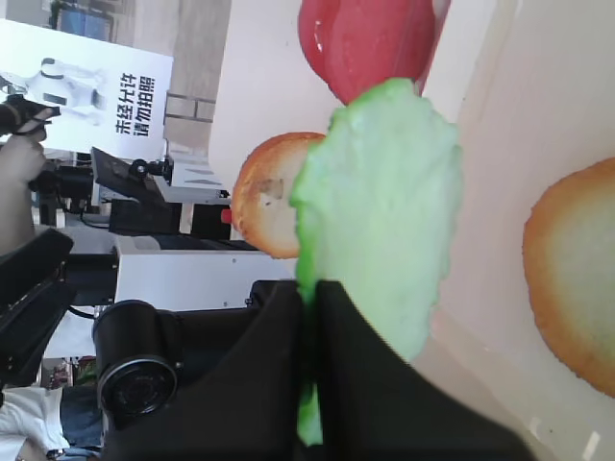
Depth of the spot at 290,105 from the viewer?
47.9 centimeters

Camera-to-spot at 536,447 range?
22.3 centimeters

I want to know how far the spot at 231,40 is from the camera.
64.5 centimeters

